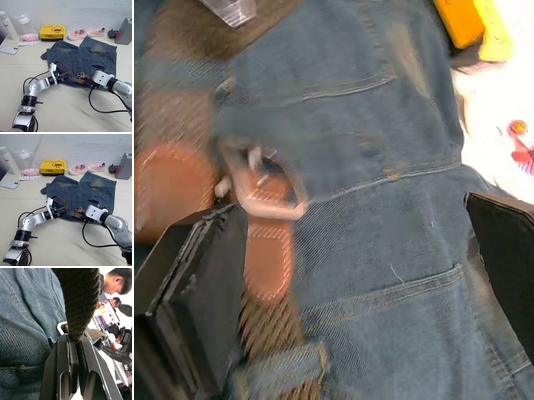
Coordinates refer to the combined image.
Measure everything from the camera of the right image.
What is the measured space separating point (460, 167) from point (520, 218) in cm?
32.2

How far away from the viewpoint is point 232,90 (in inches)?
7.15

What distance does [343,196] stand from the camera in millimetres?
218

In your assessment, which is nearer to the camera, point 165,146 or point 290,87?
point 165,146

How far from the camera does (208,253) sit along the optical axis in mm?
70

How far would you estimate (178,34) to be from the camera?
0.166 meters

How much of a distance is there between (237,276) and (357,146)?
179 millimetres

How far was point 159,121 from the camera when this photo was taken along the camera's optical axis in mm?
142

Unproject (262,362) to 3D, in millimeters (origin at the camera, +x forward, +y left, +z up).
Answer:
(136, 30, -67)

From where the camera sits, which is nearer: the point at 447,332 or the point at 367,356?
the point at 367,356

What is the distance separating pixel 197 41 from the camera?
0.568ft

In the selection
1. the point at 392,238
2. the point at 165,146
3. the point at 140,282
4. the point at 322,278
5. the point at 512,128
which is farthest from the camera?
the point at 512,128

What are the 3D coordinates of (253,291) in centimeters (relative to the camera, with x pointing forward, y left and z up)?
(14.3, 3.5, -4.0)

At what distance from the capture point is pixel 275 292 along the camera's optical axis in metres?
0.153

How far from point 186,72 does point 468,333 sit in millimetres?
274

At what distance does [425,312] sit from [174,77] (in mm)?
216

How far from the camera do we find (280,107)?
20.8cm
